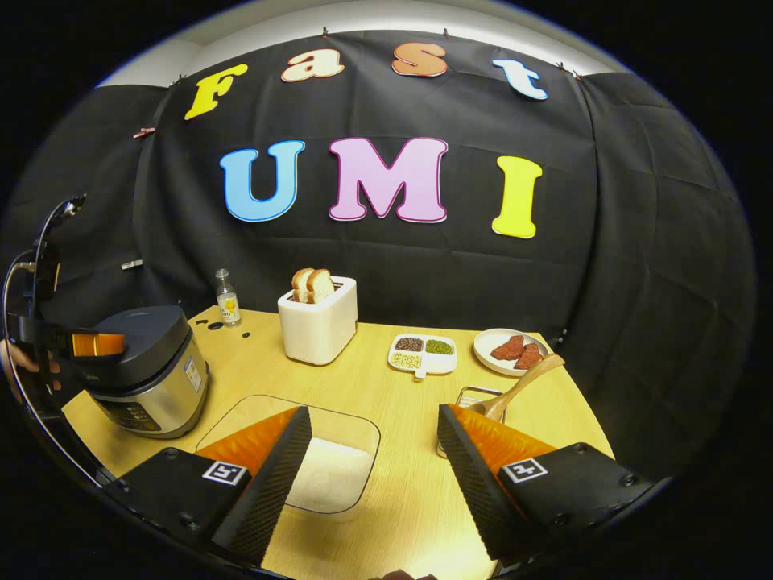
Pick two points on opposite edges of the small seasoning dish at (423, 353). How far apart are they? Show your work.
Physical span ≈ 16.3 cm
Opposite edges: (387, 354), (456, 359)
Apparent span = √((456 − 387)² + (359 − 354)²) = 69 px
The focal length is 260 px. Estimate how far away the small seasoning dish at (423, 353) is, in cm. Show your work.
Depth = focal length × physical span / apparent span = 260 × 16.3 / 69 = 61.4 cm
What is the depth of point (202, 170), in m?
0.64
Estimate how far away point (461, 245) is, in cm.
76.3
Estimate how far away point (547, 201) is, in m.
0.68
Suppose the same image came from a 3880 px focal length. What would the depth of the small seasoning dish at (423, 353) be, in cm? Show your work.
Depth = focal length × physical span / apparent span = 3880 × 16.3 / 69 = 916.6 cm
